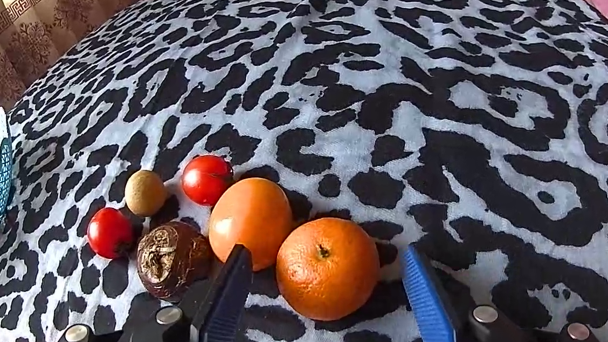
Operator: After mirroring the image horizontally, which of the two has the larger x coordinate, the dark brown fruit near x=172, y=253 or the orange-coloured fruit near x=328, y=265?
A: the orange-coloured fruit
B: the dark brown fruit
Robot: B
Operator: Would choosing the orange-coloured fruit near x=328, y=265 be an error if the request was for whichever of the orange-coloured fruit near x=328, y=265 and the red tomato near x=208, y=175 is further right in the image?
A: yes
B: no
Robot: B
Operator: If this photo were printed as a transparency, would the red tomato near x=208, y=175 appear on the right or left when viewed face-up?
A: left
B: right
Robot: A
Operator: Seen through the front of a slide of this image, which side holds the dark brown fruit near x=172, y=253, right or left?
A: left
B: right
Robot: A
